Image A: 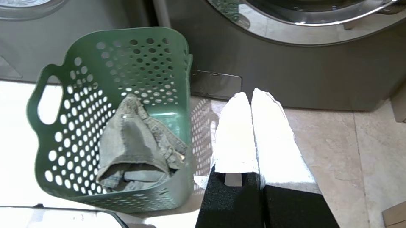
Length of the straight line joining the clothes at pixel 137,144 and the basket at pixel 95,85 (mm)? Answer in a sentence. The real-world distance between the clothes at pixel 137,144 and the basket at pixel 95,85 is approximately 189 mm.
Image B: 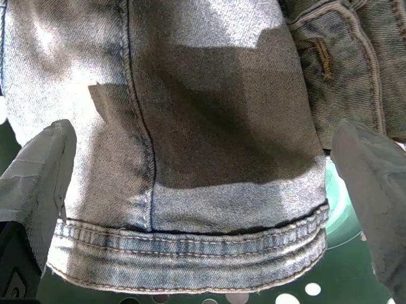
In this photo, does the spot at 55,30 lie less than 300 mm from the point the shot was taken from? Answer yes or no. yes
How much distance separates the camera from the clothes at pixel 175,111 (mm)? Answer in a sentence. From where the picture was taken, the clothes at pixel 175,111 are about 135 mm away.
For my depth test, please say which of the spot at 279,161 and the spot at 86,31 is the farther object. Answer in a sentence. Of the spot at 279,161 and the spot at 86,31, the more remote from the camera is the spot at 279,161.
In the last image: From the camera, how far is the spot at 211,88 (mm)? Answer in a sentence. The camera sees the spot at 211,88 at a depth of 135 mm.
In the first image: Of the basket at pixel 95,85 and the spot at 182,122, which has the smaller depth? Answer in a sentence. When the basket at pixel 95,85 and the spot at 182,122 are compared by distance to the camera, the closer is the basket at pixel 95,85.
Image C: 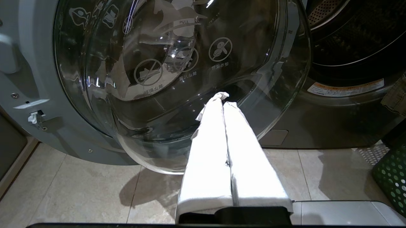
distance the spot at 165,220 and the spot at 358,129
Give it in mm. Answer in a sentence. The straight-line distance between the spot at 165,220 and the spot at 358,129 is 801 mm.
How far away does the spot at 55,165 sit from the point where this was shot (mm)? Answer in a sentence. Along the camera's viewing axis, the spot at 55,165 is 859 mm out.
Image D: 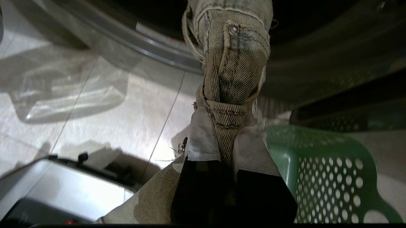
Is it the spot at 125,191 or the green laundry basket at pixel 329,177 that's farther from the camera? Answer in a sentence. Of the pair the spot at 125,191 and the green laundry basket at pixel 329,177, the one farther out is the green laundry basket at pixel 329,177.
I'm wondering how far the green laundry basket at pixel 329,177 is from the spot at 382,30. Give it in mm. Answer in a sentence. A string stretched from the spot at 382,30 to the green laundry basket at pixel 329,177 would measure 416 mm.
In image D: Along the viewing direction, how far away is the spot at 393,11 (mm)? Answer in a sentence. The distance from the camera to the spot at 393,11 comes out to 203 mm.
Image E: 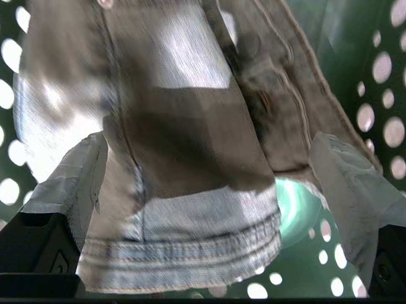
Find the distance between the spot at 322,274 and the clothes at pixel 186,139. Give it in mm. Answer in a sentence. A straight line from the spot at 322,274 to the clothes at pixel 186,139 would be 170 mm long.
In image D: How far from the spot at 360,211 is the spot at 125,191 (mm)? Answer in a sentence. The 3D distance between the spot at 125,191 and the spot at 360,211 comes to 500 mm.
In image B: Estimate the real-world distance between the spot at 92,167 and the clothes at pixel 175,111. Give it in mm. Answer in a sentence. The 3D distance between the spot at 92,167 and the clothes at pixel 175,111 comes to 46 mm.
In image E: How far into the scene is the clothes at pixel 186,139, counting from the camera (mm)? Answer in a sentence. The range from the camera to the clothes at pixel 186,139 is 140 mm.
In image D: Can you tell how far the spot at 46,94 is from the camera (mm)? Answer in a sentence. The depth of the spot at 46,94 is 738 mm.
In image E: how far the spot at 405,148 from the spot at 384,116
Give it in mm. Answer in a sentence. From the spot at 405,148 to the spot at 384,116 it is 28 mm.
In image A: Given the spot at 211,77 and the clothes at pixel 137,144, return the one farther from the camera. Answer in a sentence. Of the spot at 211,77 and the clothes at pixel 137,144, the more remote from the camera is the spot at 211,77.
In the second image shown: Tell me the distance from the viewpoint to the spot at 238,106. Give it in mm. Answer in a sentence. From the look of it, the spot at 238,106 is 140 mm from the camera.
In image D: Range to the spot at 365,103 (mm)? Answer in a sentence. In camera coordinates, the spot at 365,103 has a depth of 359 mm.
